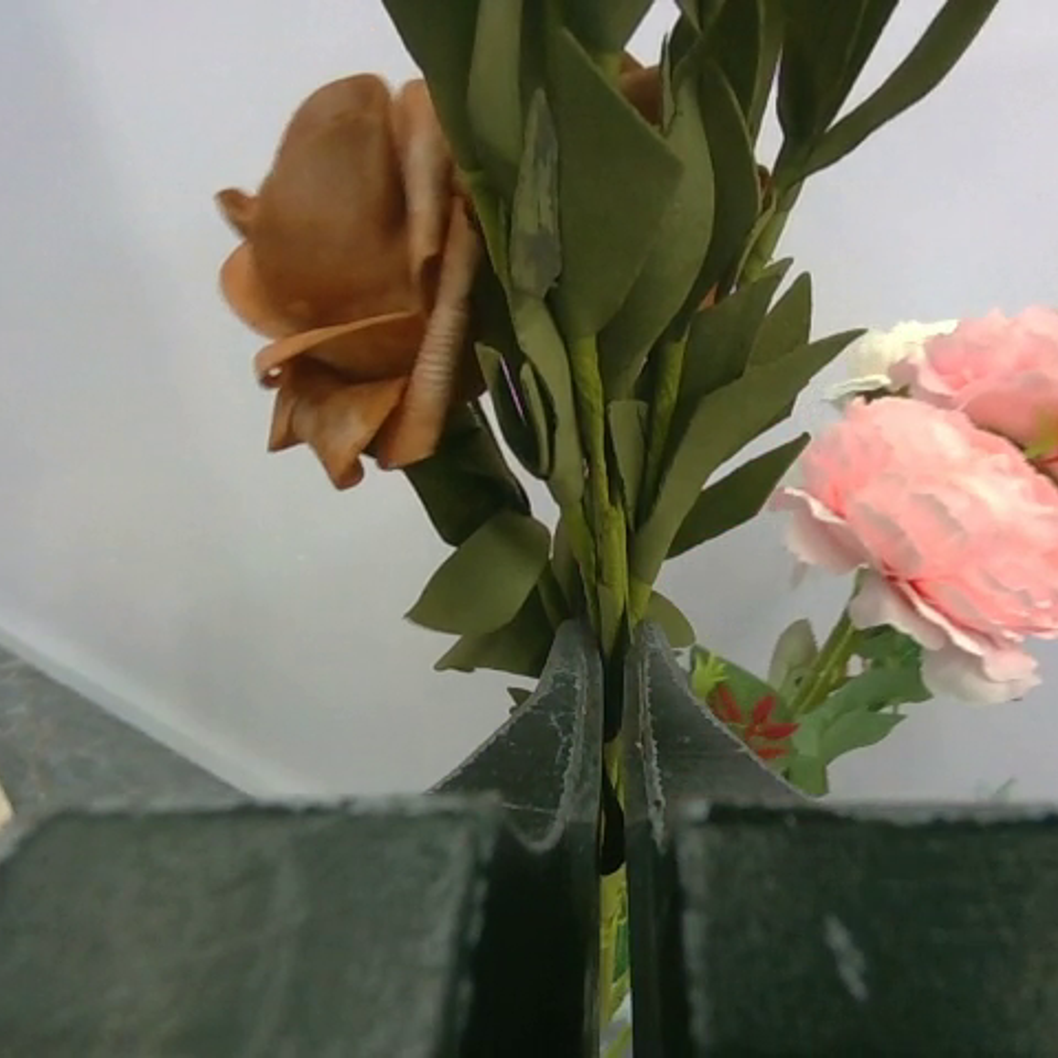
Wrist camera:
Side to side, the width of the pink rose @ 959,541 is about 7.1cm.
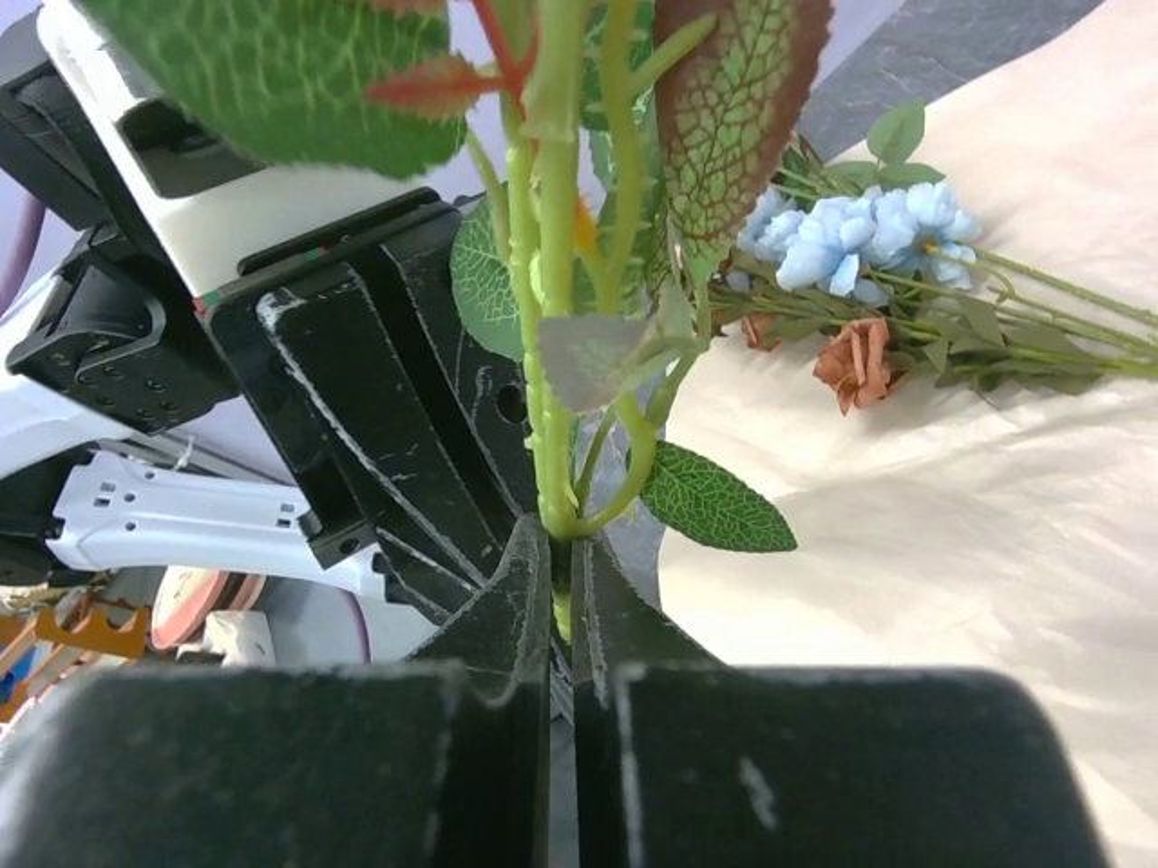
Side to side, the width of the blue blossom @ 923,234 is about 6.1cm.
